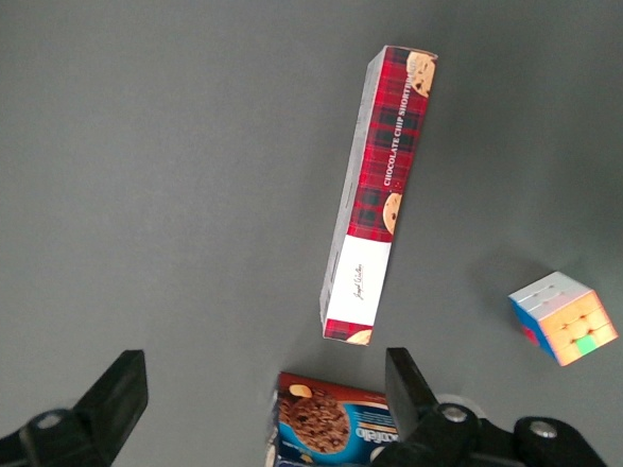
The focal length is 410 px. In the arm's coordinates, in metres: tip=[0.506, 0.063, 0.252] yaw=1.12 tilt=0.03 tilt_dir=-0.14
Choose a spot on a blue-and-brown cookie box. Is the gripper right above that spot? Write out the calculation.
Blue-and-brown cookie box: at (327, 425)
Going straight down, the gripper lands at: (276, 221)
Offset right in the picture ≈ 0.045 m
Offset up in the picture ≈ -0.184 m
Picture right, in the arm's axes = (cos(yaw), sin(yaw)) = (cos(1.12), sin(1.12)) = (0.436, 0.900)
Picture up, in the arm's axes = (-sin(yaw), cos(yaw)) = (-0.900, 0.436)
Move = offset right × picture right + offset up × picture up = 0.045 × (0.436, 0.900) + (-0.184) × (-0.900, 0.436) = (0.185, -0.040) m
Target = tip + move = (0.506, 0.063) + (0.185, -0.040) = (0.691, 0.023) m
Length of the move = √(0.185² + (-0.040)²) = 0.189 m
Lined up (within 0.02 m)? 0.189 ≥ 0.02, so no
